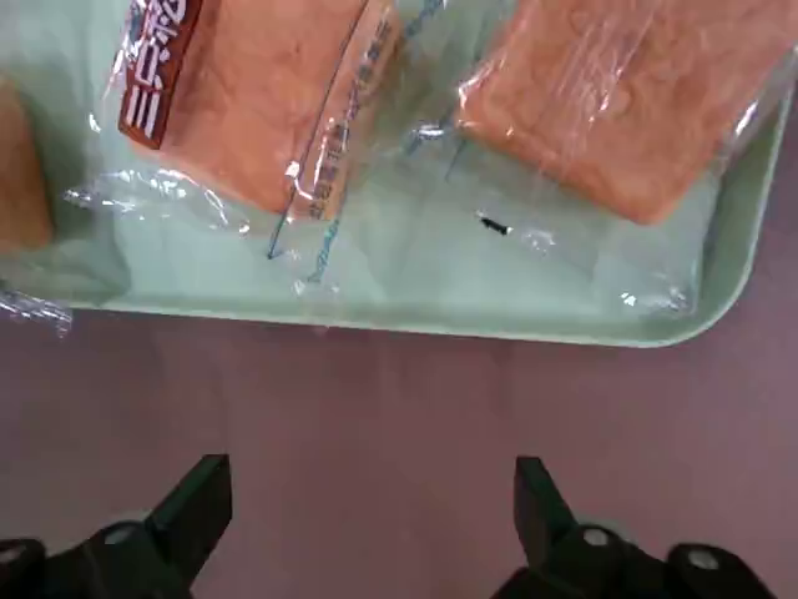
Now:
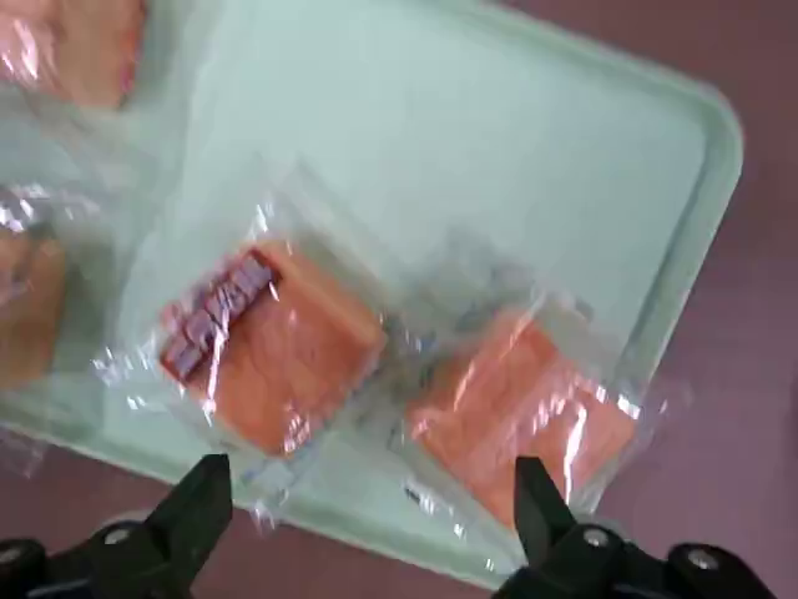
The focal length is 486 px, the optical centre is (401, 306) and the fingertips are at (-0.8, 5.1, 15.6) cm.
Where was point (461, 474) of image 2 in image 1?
[545, 152]
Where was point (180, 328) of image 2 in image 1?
[127, 76]
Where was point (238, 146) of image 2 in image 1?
out of view
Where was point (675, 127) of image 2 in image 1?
out of view
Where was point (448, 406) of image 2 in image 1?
[506, 47]
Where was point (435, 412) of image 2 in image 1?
[487, 64]
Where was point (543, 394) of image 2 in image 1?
out of view
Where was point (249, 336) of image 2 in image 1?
[212, 52]
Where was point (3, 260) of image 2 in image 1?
out of view
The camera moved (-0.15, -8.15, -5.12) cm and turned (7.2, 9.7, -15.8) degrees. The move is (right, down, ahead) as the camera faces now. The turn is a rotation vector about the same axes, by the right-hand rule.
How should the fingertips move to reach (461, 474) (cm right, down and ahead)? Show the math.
Match in image 1: (545, 152)
Lens distortion: small
Without the rotation = (545, 152) rotated by (-7.2, -9.7, 15.8) degrees = (483, 252)
Shift in y = 252 - 474 = -222 px
Pixels from centre = 252 - 306 = -54 px
Depth = (focal length * move down - pixels from centre * move ahead) / shift = (486 * (-8.15) - (-54) * (-5.12)) / (-222) = (-3960.9 - 276.48) / (-222) = -4237.38 / (-222) = 19.1 cm
Right of the camera = (x - centre x) * depth / focal length = (461 - 401) * 19.1 / 486 = 2.4 cm
Down from the camera = (y - centre y) * depth / focal length = (474 - 306) * 19.1 / 486 = 6.6 cm
From the fingertips = (right, down, depth) - fingertips = (2.4, 6.6, 19.1) - (-0.8, 5.1, 15.6) = (3.2, 1.5, 3.5) cm
Between the fingers? no
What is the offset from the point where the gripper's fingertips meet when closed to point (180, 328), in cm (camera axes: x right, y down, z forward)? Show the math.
Match in image 1: (127, 76)
Lens distortion: small
Without the rotation = (127, 76) rotated by (-7.2, -9.7, 15.8) degrees = (101, 49)
Shift in y = 49 - 328 = -279 px
Pixels from centre = 49 - 306 = -257 px
Depth = (focal length * move down - pixels from centre * move ahead) / shift = (486 * (-8.15) - (-257) * (-5.12)) / (-279) = (-3960.9 - 1315.84) / (-279) = -5276.74 / (-279) = 18.9 cm
Right of the camera = (x - centre x) * depth / focal length = (180 - 401) * 18.9 / 486 = -8.6 cm
Down from the camera = (y - centre y) * depth / focal length = (328 - 306) * 18.9 / 486 = 0.9 cm
From the fingertips = (right, down, depth) - fingertips = (-8.6, 0.9, 18.9) - (-0.8, 5.1, 15.6) = (-7.8, -4.2, 3.3) cm
Between the fingers? no
